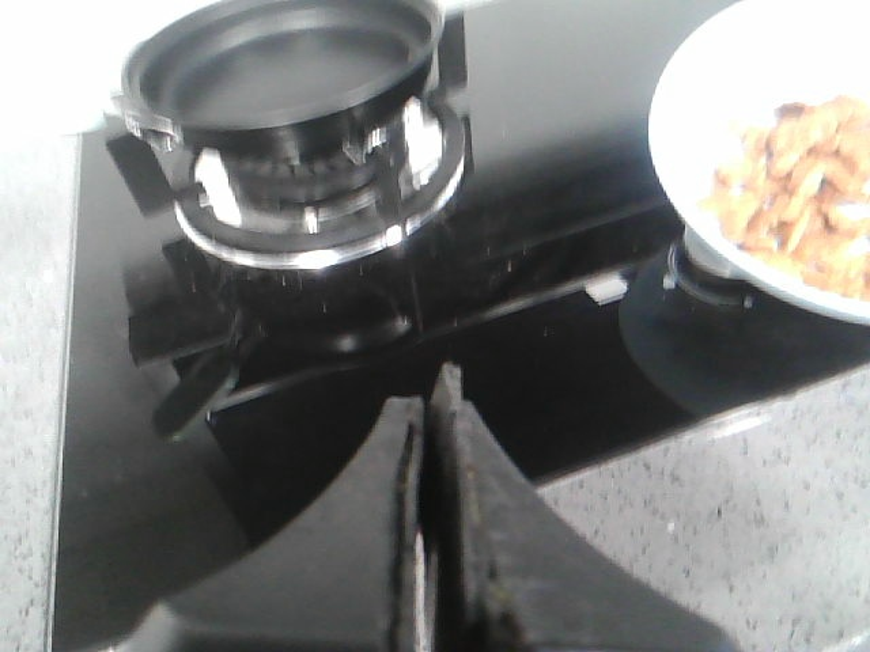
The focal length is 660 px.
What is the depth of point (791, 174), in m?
0.289
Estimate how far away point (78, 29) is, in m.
0.563
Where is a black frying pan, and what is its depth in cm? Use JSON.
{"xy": [294, 78], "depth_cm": 37.7}
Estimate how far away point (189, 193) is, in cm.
37.8
